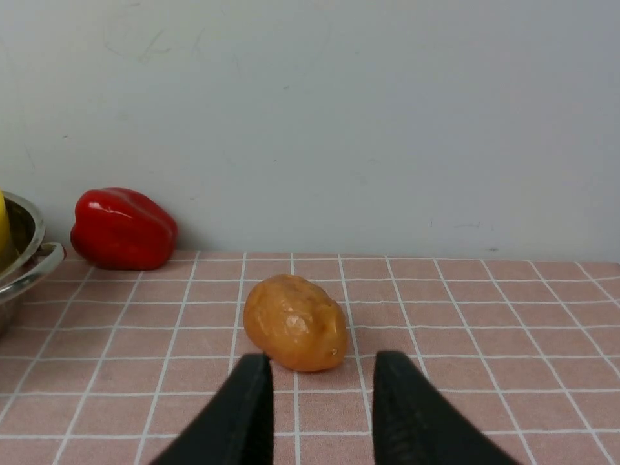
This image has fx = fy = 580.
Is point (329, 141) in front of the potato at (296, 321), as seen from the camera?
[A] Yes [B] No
B
